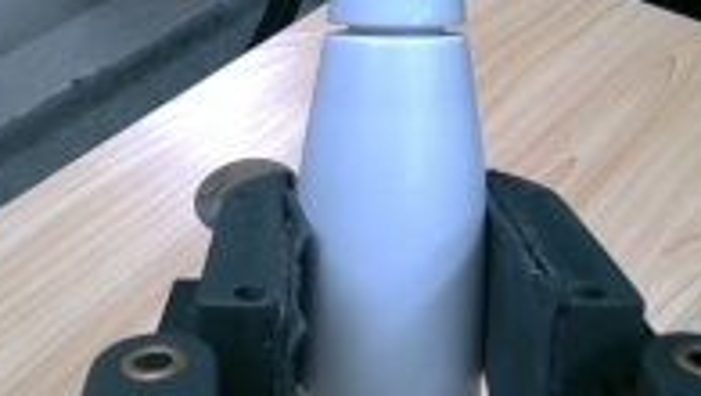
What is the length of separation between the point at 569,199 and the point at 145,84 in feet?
3.88

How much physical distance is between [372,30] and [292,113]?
0.30 m

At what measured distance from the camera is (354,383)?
9.4cm

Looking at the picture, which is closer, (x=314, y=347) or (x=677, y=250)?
(x=314, y=347)

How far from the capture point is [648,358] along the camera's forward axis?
0.07 metres

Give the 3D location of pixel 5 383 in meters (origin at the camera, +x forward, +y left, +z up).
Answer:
(0.290, 0.132, -0.071)

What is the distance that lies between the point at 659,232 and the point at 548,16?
16.1cm

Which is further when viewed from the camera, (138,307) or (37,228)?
(37,228)

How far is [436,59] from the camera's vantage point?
9.1 centimetres

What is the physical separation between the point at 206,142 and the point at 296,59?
0.251 feet

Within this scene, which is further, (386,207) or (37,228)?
(37,228)

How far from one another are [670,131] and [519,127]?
6.8cm

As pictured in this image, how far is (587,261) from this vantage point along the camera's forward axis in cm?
8.3

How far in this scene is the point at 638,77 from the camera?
398mm

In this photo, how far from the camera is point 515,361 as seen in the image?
87 millimetres

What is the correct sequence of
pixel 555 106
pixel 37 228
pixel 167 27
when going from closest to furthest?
pixel 37 228, pixel 555 106, pixel 167 27

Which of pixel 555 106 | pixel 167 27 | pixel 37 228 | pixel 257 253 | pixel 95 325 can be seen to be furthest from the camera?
pixel 167 27

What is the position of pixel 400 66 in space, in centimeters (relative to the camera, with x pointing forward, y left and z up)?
(9.0, -0.6, 1.5)

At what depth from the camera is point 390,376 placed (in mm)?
93

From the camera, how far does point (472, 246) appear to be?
0.10 m

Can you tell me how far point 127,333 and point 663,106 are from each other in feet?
0.88

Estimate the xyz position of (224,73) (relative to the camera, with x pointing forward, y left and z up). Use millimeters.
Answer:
(418, 68, 67)

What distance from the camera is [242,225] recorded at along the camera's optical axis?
0.09 metres
